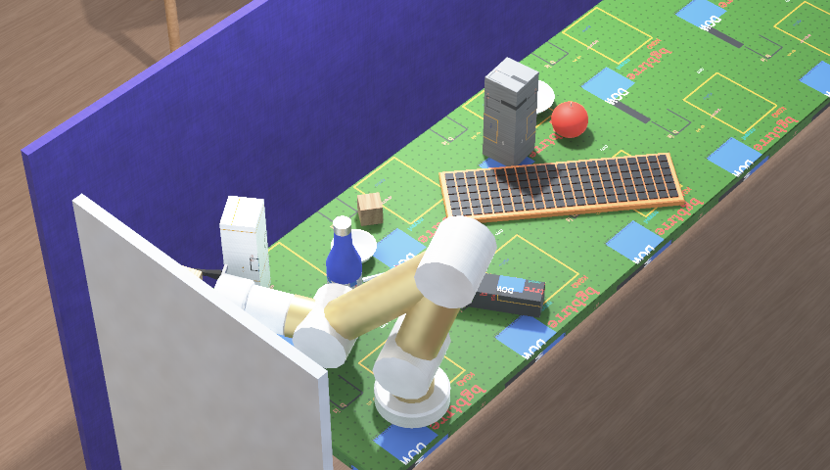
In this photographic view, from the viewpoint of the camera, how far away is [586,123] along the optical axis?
140.14 inches

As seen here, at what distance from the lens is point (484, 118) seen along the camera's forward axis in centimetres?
348.8

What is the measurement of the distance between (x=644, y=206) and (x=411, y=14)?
2.565ft

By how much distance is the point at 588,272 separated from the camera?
3.341 meters

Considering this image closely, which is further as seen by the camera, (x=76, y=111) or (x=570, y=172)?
(x=76, y=111)

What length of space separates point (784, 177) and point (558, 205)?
1.328 m

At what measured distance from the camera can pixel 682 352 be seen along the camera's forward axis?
4208 millimetres

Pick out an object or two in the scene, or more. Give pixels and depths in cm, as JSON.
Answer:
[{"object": "keyboard", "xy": [562, 188], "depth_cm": 347.0}]

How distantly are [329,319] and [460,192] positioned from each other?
1.626 feet

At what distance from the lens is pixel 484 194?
11.337 ft

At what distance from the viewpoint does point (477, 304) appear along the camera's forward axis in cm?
327.4

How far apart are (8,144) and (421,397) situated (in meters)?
1.963

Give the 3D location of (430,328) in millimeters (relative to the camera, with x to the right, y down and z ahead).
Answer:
(24, 145, 2940)

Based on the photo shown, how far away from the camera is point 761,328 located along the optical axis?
4.256 m

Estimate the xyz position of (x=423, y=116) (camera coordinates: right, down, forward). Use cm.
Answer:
(1.8, -26.3, 420.0)

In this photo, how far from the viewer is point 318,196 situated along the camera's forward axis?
4.037m

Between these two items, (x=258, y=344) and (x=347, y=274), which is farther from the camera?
(x=347, y=274)

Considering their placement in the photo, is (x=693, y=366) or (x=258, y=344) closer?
(x=258, y=344)
